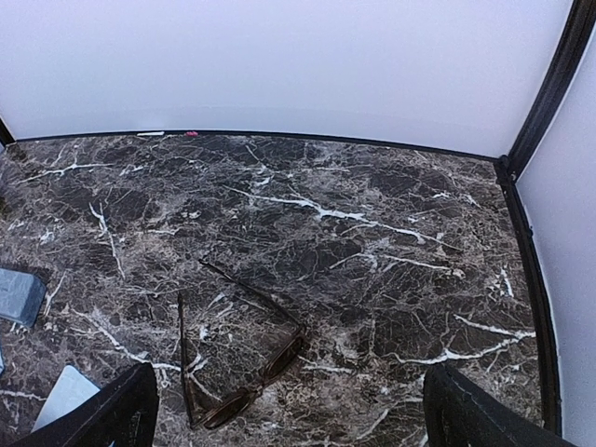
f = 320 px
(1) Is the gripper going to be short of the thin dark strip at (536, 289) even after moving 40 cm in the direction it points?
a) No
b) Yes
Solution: a)
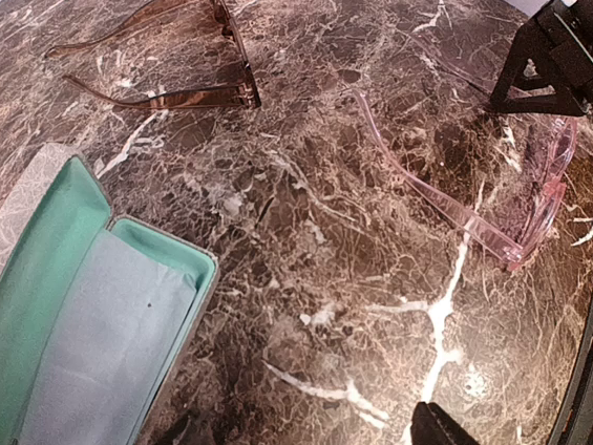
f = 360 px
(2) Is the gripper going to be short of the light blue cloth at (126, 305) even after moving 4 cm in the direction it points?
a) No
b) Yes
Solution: b)
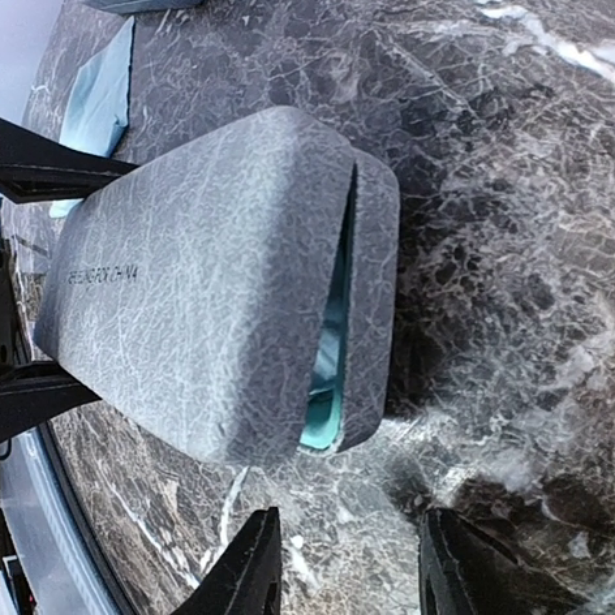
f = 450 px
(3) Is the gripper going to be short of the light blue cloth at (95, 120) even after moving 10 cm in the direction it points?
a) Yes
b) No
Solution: a)
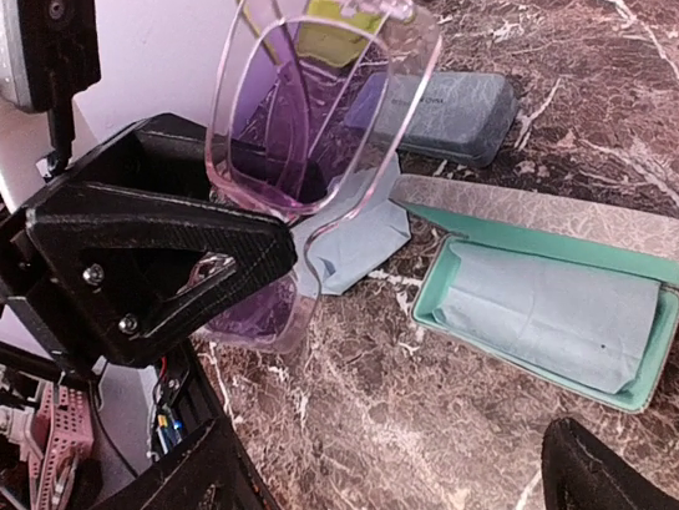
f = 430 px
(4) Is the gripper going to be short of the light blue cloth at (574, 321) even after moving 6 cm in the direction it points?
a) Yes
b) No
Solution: a)
